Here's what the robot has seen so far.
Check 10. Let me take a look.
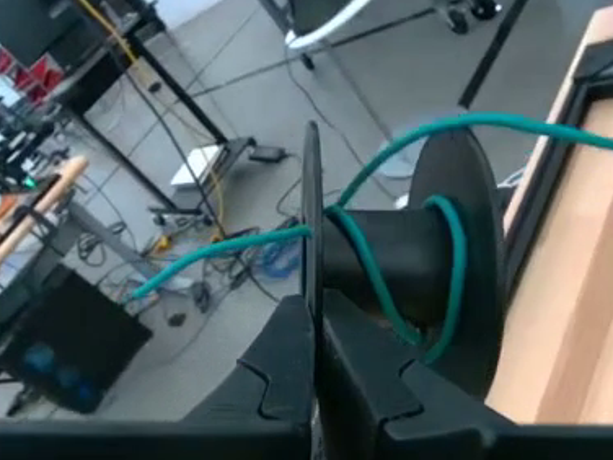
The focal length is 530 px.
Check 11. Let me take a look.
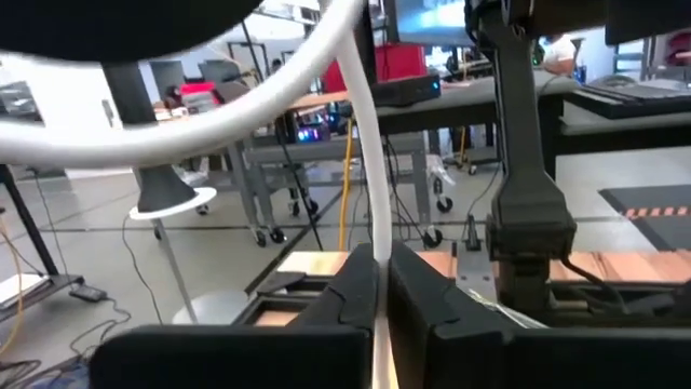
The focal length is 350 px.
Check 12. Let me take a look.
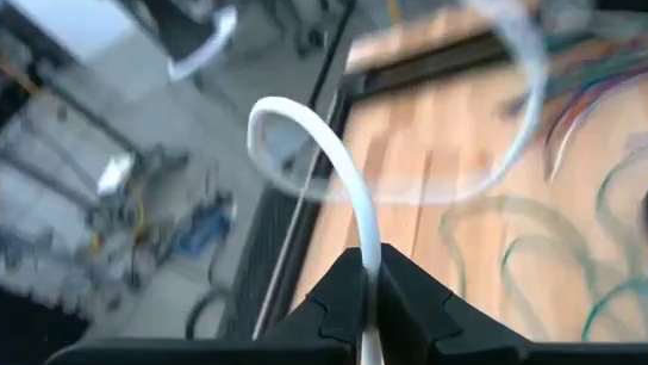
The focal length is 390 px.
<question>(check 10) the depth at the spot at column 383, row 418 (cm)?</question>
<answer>6</answer>
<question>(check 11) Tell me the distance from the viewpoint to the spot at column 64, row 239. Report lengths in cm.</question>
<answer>334</answer>
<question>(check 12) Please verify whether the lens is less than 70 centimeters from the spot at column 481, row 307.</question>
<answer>yes</answer>
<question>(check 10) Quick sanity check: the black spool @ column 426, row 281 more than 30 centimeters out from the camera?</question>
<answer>no</answer>
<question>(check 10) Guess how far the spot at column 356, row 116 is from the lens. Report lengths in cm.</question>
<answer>258</answer>
